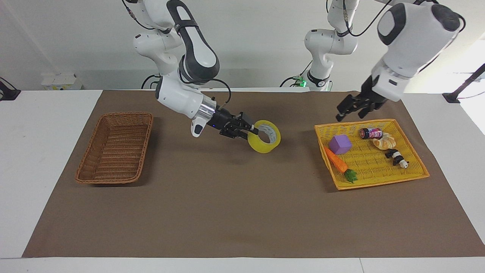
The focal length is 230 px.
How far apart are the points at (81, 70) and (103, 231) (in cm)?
153.9
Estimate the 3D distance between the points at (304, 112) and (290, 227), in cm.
57.2
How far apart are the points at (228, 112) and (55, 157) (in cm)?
79.9
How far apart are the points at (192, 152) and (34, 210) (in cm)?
60.6
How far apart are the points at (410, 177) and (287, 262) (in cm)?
60.4
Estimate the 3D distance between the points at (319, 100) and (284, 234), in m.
0.705
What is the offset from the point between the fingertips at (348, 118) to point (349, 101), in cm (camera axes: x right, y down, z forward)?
-4.1, -3.9, -9.9
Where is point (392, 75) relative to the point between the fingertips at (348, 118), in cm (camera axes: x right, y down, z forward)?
1.9, -8.7, -18.8
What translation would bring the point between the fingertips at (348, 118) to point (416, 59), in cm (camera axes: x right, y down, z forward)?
4.4, -11.0, -23.1
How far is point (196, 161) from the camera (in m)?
0.995
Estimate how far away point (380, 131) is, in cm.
104.7
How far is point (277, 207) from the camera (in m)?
0.887
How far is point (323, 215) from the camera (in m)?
0.875
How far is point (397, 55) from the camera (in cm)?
53.1
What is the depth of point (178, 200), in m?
0.897
